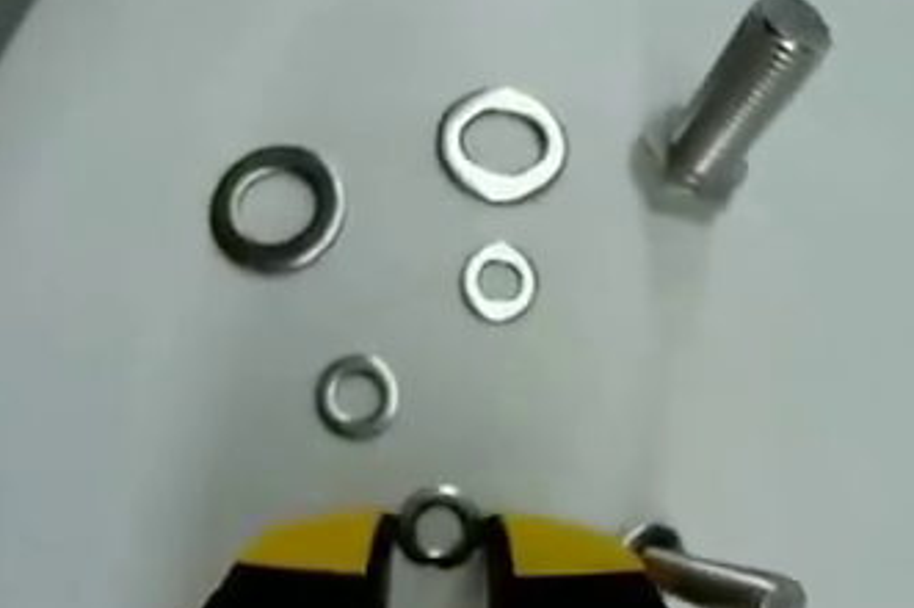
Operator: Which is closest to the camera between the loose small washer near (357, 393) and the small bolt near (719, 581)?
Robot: small bolt
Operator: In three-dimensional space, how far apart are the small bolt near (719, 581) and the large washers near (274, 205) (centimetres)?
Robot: 13.1
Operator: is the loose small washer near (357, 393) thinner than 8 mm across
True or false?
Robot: False.
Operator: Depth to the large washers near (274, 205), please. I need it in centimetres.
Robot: 14.9
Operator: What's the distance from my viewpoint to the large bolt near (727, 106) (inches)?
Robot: 4.5
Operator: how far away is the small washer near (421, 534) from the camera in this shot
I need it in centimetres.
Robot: 12.0
